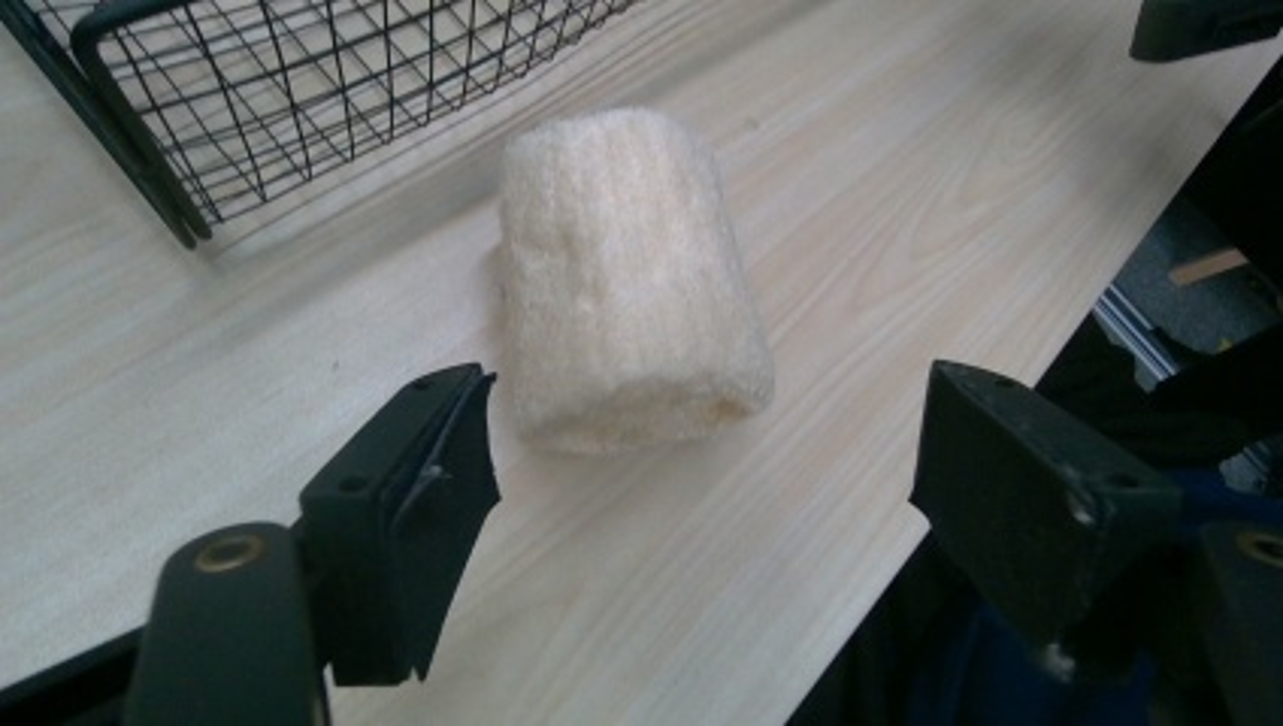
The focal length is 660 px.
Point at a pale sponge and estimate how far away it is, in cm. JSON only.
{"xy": [639, 355], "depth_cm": 14.0}
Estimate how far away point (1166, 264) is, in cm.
127.6
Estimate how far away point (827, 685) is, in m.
0.250
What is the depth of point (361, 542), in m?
0.068
